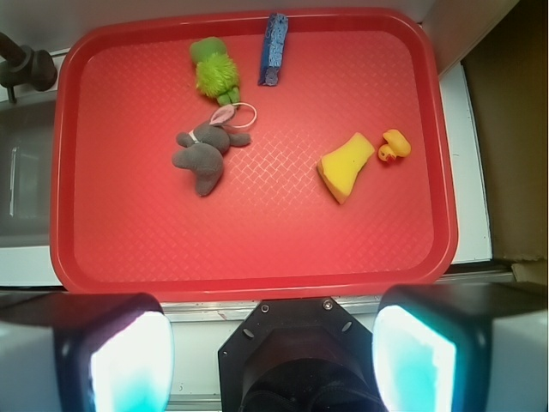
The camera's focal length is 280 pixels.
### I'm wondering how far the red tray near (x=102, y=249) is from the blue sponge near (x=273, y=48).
Straight line: 27.1 cm.

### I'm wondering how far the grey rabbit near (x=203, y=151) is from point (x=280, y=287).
Straight line: 14.6 cm.

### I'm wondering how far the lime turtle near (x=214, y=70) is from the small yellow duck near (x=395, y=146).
Straight line: 19.0 cm.

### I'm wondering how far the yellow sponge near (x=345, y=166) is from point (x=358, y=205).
Straight line: 4.5 cm.

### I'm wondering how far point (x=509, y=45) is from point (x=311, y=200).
Straight line: 24.7 cm.

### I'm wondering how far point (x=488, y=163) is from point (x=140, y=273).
Straight line: 39.1 cm.

